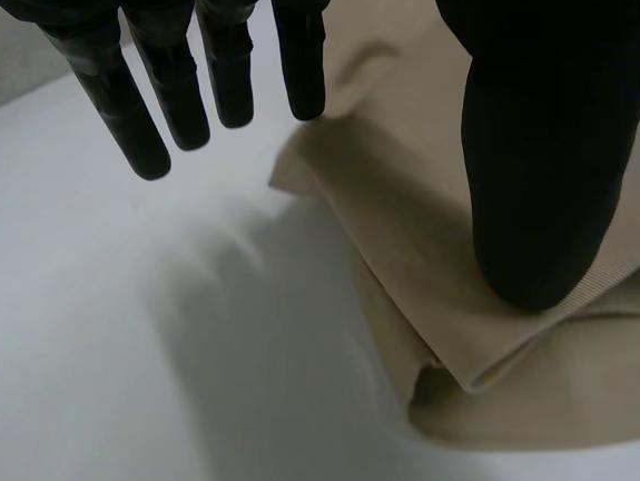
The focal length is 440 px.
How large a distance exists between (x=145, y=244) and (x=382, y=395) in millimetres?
270

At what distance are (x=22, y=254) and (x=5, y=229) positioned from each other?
0.166ft

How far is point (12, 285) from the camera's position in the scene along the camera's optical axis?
0.421 m

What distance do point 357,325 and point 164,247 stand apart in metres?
0.206

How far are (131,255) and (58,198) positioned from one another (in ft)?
0.470

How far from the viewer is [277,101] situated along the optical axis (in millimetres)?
523

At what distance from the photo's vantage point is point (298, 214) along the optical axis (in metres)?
0.420

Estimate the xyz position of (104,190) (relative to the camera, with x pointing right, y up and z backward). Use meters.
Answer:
(-0.243, 0.056, -0.483)

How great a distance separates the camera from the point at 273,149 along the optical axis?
476 mm

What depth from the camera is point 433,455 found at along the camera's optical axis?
0.939 feet

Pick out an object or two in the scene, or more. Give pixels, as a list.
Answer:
- cloth [417,234]

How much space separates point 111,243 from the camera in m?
0.437

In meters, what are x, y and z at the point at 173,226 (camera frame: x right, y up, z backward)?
(-0.149, 0.014, -0.437)

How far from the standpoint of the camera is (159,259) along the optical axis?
41.5cm

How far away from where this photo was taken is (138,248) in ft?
1.400
